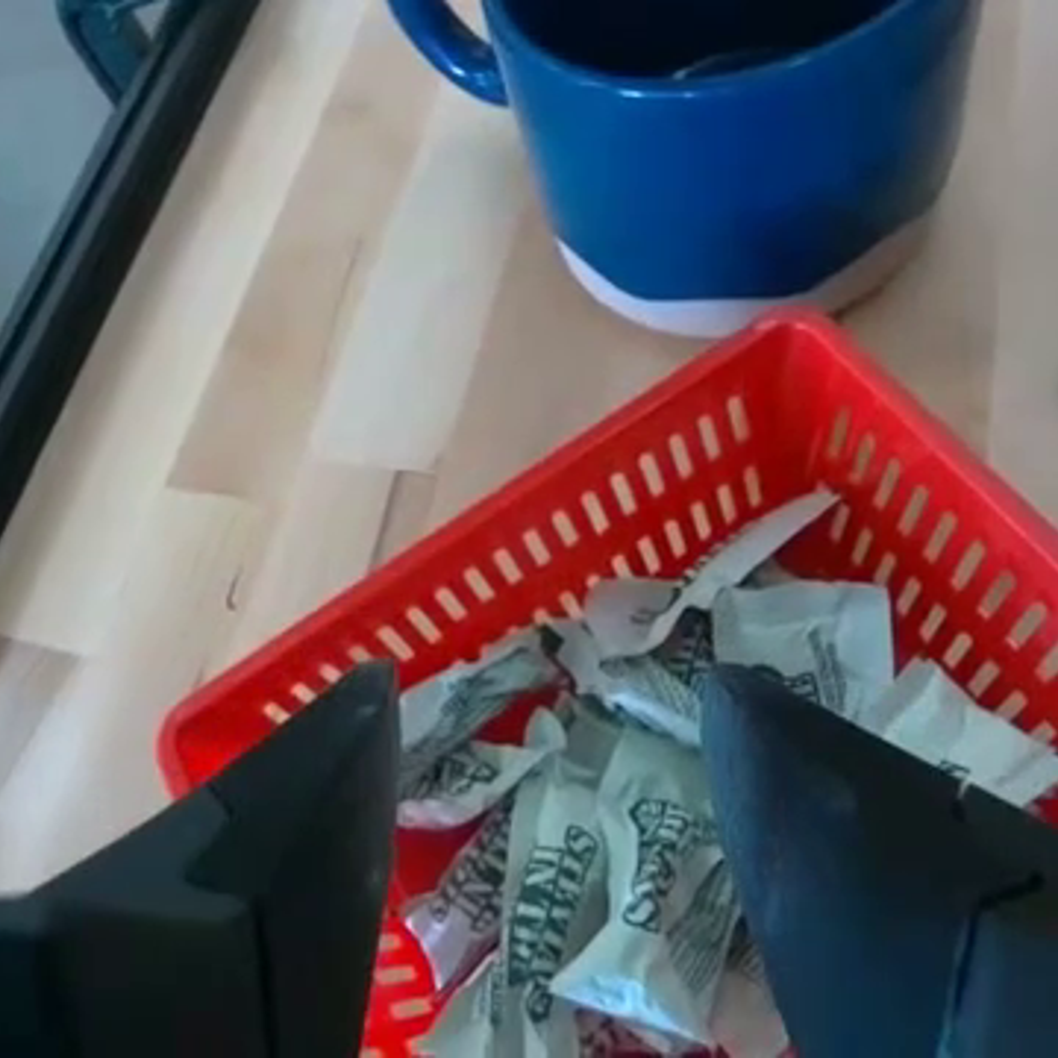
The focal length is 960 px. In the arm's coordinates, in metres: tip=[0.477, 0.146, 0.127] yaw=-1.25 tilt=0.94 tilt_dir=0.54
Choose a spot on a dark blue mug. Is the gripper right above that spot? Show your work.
Dark blue mug: pixel (742, 121)
Spot straight below the gripper: (637, 841)
Offset right in the image ≈ 0.039 m
Offset up in the image ≈ 0.123 m
Image right, in the arm's axes = (cos(yaw), sin(yaw)) = (cos(-1.25), sin(-1.25)) = (0.315, -0.949)
Image up, in the arm's axes = (-sin(yaw), cos(yaw)) = (0.949, 0.315)
Move = offset right · image right + offset up · image up = 0.039 · (0.315, -0.949) + 0.123 · (0.949, 0.315) = (0.129, 0.002) m
Goal = tip + move = (0.477, 0.146) + (0.129, 0.002) = (0.606, 0.148) m
Distance to move = √(0.129² + 0.002²) = 0.129 m
Lined up (within 0.02 m)? 0.129 ≥ 0.02, so no
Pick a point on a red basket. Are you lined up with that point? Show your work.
Red basket: pixel (783, 415)
Spot straight below the gripper: (637, 841)
Offset right in the image ≈ 0.038 m
Offset up in the image ≈ 0.084 m
Image right, in the arm's axes = (cos(yaw), sin(yaw)) = (cos(-1.25), sin(-1.25)) = (0.315, -0.949)
Image up, in the arm's axes = (-sin(yaw), cos(yaw)) = (0.949, 0.315)
Move = offset right · image right + offset up · image up = 0.038 · (0.315, -0.949) + 0.084 · (0.949, 0.315) = (0.092, -0.010) m
Goal = tip + move = (0.477, 0.146) + (0.092, -0.010) = (0.569, 0.136) m
Distance to move = √(0.092² + (-0.010)²) = 0.093 m
Lined up (within 0.02 m)? 0.093 ≥ 0.02, so no
